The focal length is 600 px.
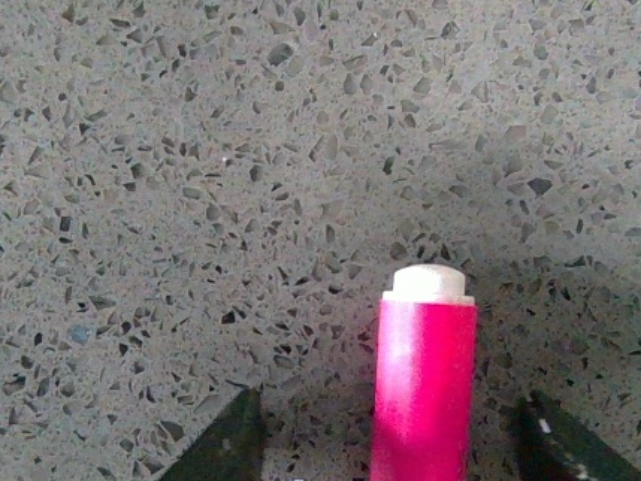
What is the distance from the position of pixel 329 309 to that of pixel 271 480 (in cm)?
3.1

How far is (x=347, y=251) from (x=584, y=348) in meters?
0.043

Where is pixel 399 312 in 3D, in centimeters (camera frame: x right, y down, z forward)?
(1.2, 1.1, 9.2)

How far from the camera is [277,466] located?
0.100 m

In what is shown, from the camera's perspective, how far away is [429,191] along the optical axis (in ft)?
0.338

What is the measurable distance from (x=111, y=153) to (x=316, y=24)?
4.3 cm

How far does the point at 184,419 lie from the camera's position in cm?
10.2

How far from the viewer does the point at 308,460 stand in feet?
0.328

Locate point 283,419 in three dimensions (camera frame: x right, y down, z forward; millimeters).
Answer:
(-6, 31, 101)

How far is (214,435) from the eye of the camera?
8.4 cm

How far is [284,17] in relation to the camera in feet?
0.353

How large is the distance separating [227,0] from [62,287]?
0.194 ft

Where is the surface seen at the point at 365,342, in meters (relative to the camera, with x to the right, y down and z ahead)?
(0.008, 0.018, 0.101)

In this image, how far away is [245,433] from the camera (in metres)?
0.089

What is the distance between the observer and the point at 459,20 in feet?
0.346

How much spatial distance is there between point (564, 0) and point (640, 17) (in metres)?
0.013

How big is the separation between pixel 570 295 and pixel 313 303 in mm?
44

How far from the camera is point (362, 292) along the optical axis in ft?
0.335
